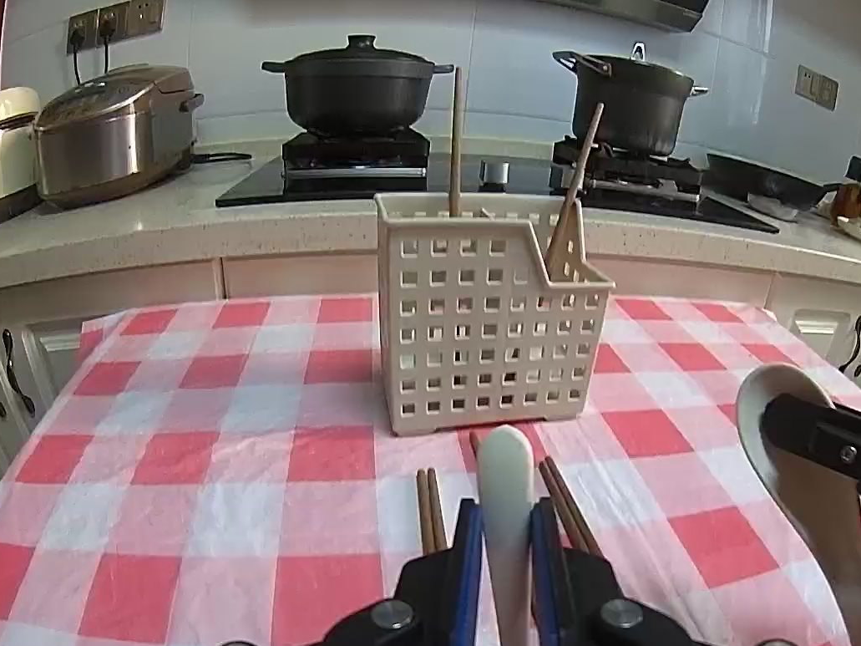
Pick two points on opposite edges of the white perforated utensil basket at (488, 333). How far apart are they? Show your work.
Real size ~ 14.5 cm
Edges: (379, 317), (604, 310)
Size in the image = sqrt((604 - 379)**2 + (317 - 310)**2) = 225 px
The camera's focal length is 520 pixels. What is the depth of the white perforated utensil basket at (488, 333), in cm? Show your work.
Distance from the camera = focal length * real size / size in the image = 520 * 14.5 / 225 = 33.5 cm
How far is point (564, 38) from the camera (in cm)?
93.8
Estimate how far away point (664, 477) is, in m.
0.335
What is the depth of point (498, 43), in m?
0.916
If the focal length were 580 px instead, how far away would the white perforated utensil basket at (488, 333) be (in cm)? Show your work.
Distance from the camera = focal length * real size / size in the image = 580 * 14.5 / 225 = 37.4 cm
